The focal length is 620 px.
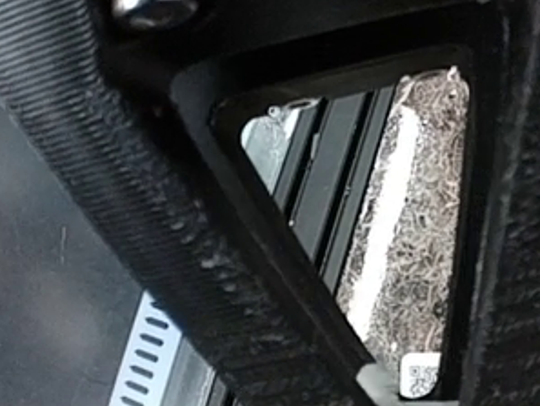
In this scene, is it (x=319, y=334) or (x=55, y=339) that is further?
(x=55, y=339)

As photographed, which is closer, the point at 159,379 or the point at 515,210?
the point at 515,210

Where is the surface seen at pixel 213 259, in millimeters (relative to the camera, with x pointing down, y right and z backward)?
(5, -5, -55)

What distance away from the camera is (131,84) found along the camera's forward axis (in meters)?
0.052

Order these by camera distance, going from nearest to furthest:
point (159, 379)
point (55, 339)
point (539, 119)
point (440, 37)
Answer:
point (539, 119) < point (440, 37) < point (159, 379) < point (55, 339)

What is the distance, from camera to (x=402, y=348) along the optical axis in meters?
0.337

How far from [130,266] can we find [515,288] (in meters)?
0.034

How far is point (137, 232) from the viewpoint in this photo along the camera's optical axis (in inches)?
2.12

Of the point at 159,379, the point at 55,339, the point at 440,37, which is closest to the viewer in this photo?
the point at 440,37

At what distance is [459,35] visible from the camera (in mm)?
67

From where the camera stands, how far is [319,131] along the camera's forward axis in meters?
0.400

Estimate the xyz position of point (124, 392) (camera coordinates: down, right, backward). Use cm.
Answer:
(12.3, -9.7, -39.0)

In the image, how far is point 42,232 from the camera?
0.458 meters

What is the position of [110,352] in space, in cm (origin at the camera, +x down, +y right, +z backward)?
(9.9, -10.9, -40.3)

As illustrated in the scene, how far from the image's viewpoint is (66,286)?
1.420 ft

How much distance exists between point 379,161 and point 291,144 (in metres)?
0.060

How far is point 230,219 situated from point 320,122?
35.2 cm

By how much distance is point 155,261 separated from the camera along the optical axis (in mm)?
55

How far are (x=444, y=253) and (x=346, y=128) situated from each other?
104mm

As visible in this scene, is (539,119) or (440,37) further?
(440,37)

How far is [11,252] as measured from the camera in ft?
1.523

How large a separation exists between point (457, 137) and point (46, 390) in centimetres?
32.7

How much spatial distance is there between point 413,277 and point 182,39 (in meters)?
0.312
